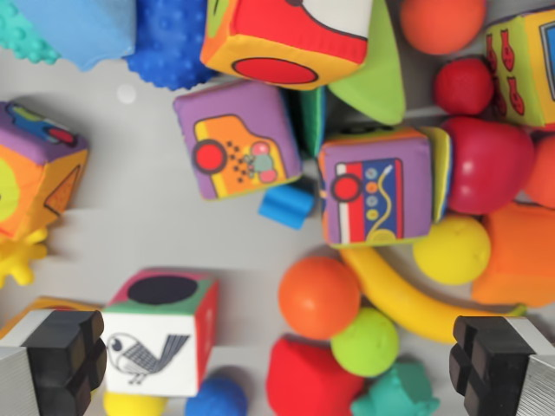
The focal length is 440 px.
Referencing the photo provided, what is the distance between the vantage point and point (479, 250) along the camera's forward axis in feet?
1.184

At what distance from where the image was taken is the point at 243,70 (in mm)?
266

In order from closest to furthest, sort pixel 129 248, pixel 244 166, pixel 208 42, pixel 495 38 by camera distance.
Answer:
1. pixel 208 42
2. pixel 244 166
3. pixel 495 38
4. pixel 129 248

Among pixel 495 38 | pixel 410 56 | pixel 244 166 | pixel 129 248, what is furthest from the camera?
pixel 129 248

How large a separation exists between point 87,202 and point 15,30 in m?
0.153

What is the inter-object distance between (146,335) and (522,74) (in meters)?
0.347

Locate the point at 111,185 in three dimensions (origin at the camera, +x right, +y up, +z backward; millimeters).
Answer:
(-159, 23, -409)

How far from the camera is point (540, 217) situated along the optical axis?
386 mm

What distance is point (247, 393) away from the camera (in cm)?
46.7

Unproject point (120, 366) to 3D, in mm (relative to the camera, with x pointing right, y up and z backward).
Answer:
(-135, -130, -368)

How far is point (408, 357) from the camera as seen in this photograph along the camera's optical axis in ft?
1.474

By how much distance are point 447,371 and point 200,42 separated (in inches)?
15.30

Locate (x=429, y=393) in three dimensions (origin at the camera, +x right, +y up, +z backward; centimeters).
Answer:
(13.8, -17.3, -41.8)

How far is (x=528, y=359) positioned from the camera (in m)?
0.089

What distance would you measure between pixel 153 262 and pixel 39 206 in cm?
11.4

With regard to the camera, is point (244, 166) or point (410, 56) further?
point (410, 56)

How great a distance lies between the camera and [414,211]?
32.7 cm

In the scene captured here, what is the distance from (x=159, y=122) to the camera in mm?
391

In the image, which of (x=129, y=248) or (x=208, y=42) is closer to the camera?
(x=208, y=42)

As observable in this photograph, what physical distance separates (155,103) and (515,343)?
356mm

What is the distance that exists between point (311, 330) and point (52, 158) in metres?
0.248

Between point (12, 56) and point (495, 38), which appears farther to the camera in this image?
point (12, 56)

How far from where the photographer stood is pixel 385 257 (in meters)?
0.418
